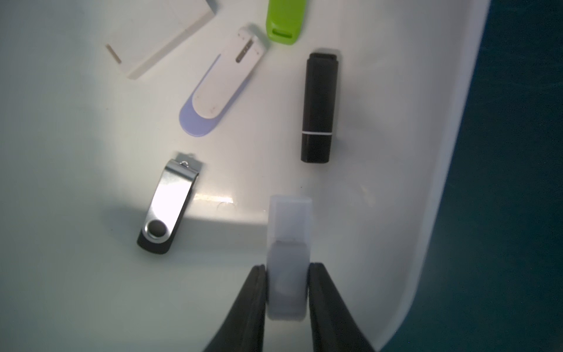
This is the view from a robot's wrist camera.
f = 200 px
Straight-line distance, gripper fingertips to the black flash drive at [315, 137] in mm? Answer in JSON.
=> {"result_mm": 78}
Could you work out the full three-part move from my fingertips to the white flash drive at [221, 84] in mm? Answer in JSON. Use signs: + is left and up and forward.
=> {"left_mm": 35, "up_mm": 78, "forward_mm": 58}
